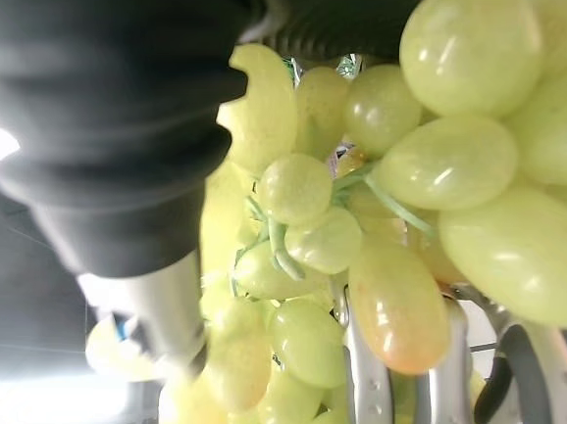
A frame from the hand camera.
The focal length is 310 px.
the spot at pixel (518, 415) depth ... 10.5 cm
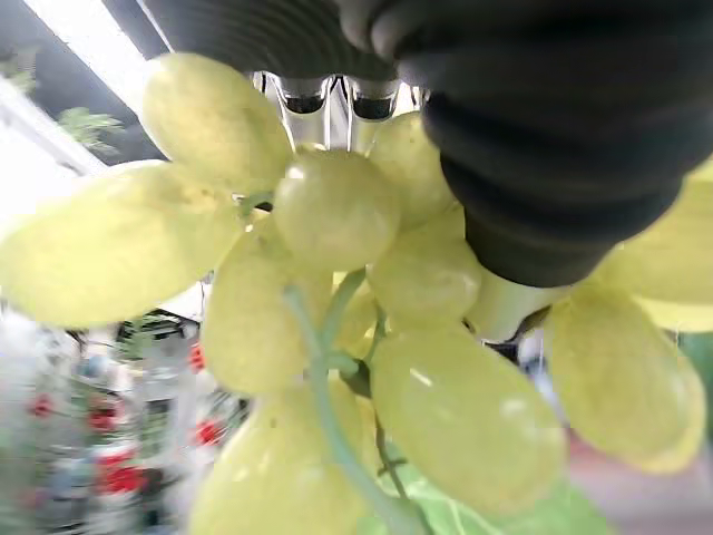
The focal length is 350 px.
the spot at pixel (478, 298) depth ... 8.9 cm
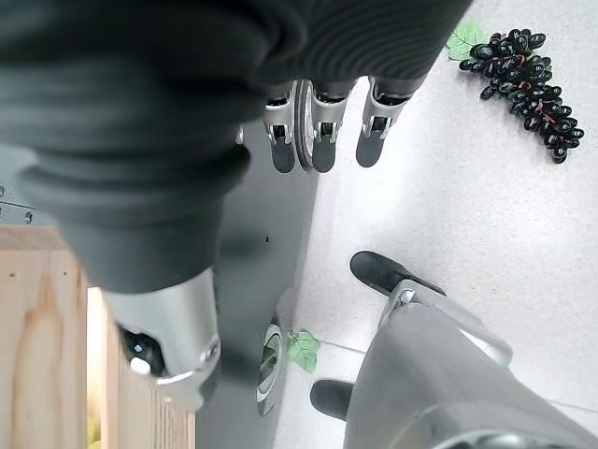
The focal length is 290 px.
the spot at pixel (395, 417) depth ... 14.4 cm
